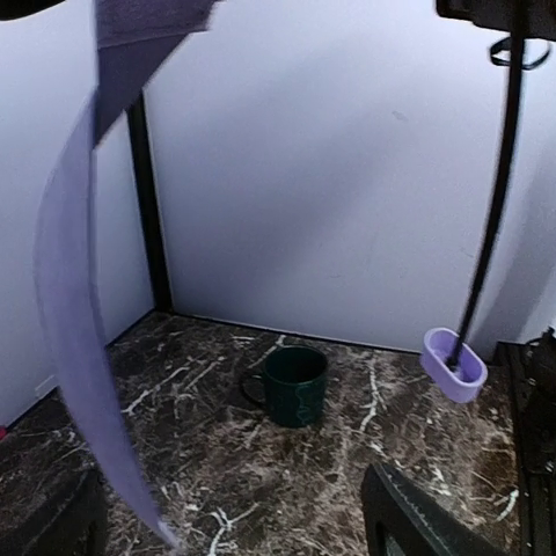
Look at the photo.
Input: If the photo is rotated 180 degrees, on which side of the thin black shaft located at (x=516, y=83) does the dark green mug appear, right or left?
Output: Right
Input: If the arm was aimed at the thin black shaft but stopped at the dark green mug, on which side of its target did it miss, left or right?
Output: Left
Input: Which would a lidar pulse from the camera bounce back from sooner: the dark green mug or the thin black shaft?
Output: The thin black shaft
